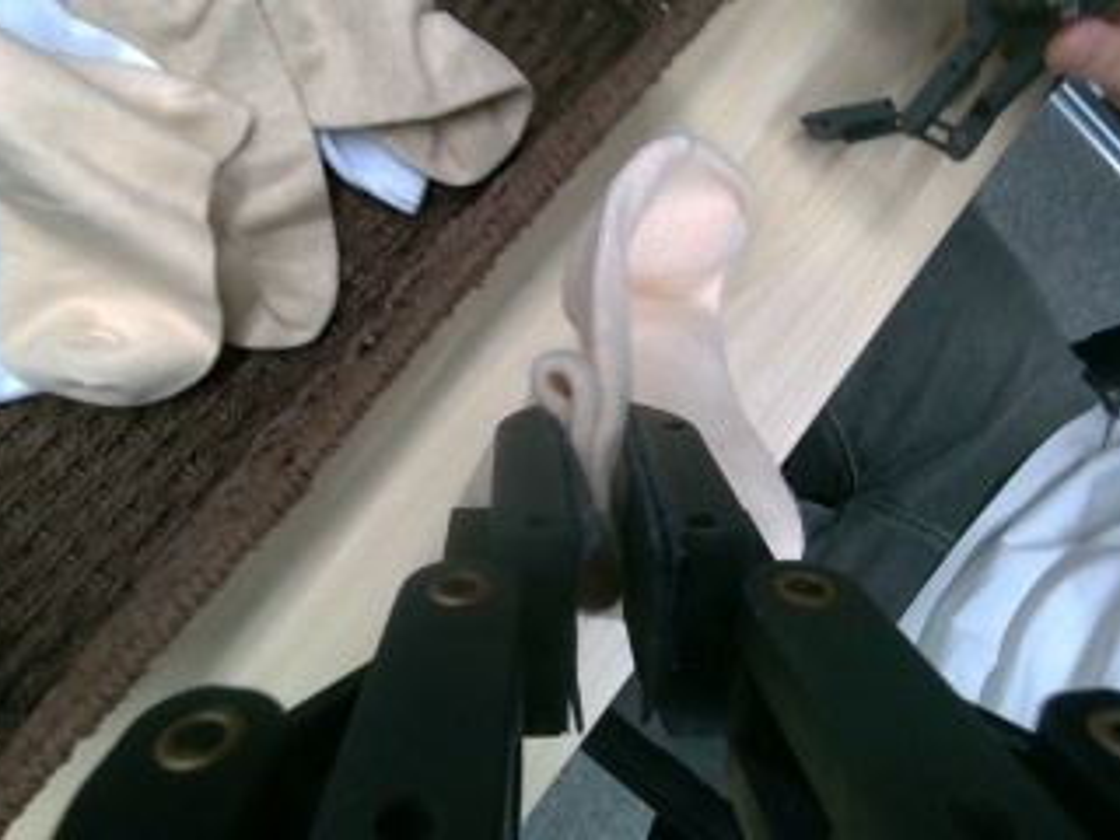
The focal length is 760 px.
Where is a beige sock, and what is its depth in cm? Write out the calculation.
Pixel: (103, 138)
Opposite edges: (52, 391), (90, 61)
Size in pixels = sqrt((90 - 52)**2 + (391 - 61)**2) = 332 px
True size ~ 11.2 cm
Depth = focal length * true size / size in pixels = 760 * 11.2 / 332 = 25.6 cm
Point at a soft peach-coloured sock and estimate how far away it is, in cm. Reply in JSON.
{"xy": [204, 36], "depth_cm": 26.8}
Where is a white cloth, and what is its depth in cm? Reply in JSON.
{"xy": [1093, 589], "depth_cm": 41.8}
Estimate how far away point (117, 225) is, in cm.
24.3
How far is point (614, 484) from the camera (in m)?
0.108
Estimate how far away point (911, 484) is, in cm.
49.2
